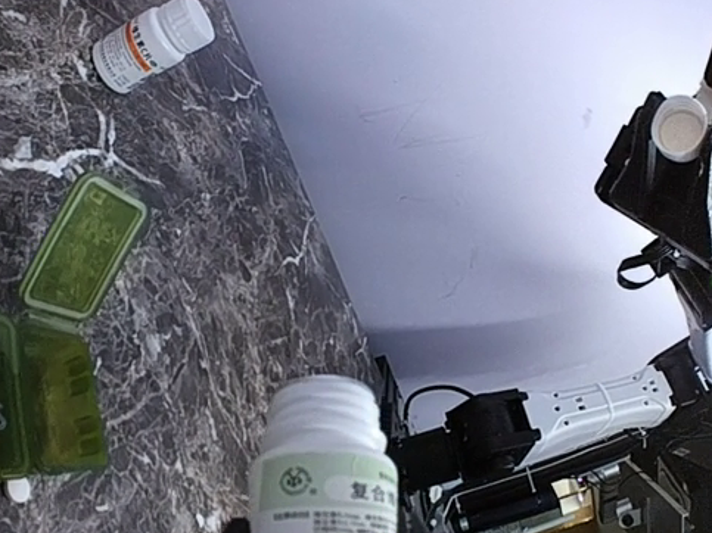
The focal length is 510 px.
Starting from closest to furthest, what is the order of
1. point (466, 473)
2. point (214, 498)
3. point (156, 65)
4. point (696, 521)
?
point (214, 498) → point (156, 65) → point (466, 473) → point (696, 521)

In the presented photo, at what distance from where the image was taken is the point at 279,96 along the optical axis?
2.123ft

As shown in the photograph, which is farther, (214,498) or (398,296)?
(398,296)

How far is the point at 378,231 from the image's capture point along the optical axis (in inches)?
27.15

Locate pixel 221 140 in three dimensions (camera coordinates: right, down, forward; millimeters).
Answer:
(-103, -98, 374)

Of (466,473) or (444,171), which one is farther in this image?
(444,171)

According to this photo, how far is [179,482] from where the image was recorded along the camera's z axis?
17.9 cm

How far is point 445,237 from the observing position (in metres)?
0.687

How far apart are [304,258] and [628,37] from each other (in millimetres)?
548

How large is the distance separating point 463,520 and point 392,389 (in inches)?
12.14

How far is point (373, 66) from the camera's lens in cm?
63.3

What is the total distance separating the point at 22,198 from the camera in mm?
147

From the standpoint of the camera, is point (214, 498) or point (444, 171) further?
point (444, 171)

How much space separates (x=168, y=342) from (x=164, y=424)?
1.57 inches

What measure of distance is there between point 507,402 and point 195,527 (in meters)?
0.391

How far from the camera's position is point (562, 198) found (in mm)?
661

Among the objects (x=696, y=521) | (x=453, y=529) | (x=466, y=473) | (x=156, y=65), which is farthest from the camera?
(x=453, y=529)

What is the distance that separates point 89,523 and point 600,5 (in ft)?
2.517

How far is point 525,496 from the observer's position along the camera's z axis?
760 mm

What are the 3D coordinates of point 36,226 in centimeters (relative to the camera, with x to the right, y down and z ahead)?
(-11.0, -1.4, 15.0)

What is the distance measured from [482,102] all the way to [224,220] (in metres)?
0.445

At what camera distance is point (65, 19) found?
7.91 inches

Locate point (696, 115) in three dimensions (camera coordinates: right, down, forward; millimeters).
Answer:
(140, -61, 169)
